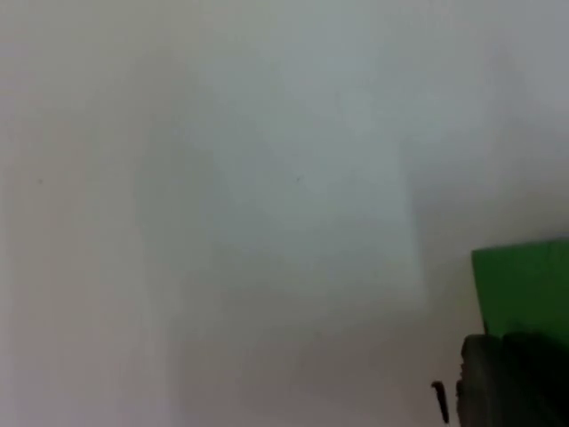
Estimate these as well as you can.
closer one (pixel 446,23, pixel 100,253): Pixel 100,253
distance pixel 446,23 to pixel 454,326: 8.6 cm
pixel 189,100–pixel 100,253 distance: 4.5 cm
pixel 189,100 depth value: 14.2 cm
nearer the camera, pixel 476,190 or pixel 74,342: Pixel 74,342
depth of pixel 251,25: 14.8 cm
